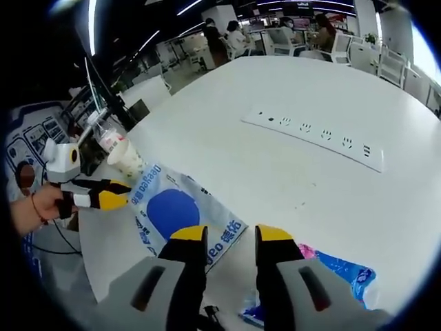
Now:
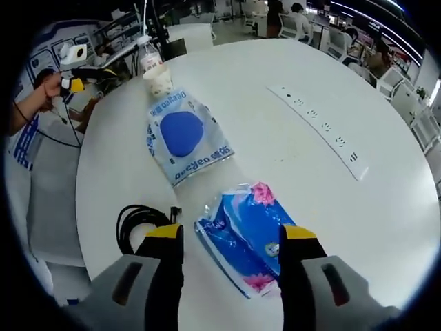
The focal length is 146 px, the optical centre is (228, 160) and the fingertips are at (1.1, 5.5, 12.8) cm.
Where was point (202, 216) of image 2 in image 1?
[244, 307]
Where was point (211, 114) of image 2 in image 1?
[198, 184]
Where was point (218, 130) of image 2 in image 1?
[214, 203]
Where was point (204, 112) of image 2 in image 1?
[190, 184]
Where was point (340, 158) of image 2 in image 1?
[355, 161]
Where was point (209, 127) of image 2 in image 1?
[203, 202]
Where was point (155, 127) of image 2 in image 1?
[143, 218]
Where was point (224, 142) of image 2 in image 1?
[229, 216]
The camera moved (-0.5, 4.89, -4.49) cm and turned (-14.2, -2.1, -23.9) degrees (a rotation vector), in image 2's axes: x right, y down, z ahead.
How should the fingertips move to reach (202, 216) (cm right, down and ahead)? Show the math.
In image 1: (244, 307)
Lens distortion: too large to triangulate
Depth ≈ 16.6 cm
Right of the camera ≈ -3.1 cm
Down from the camera ≈ 6.7 cm
Offset = (right, down, depth) - fingertips = (-3.1, 6.7, 16.6) - (1.1, 5.5, 12.8) = (-4.2, 1.2, 3.8) cm
Between the fingers? no
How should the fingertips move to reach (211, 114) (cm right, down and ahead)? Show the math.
In image 1: (198, 184)
Lens distortion: too large to triangulate
Depth ≈ 25.1 cm
Right of the camera ≈ -2.9 cm
Down from the camera ≈ -8.3 cm
Offset = (right, down, depth) - fingertips = (-2.9, -8.3, 25.1) - (1.1, 5.5, 12.8) = (-4.0, -13.8, 12.3) cm
Between the fingers? no
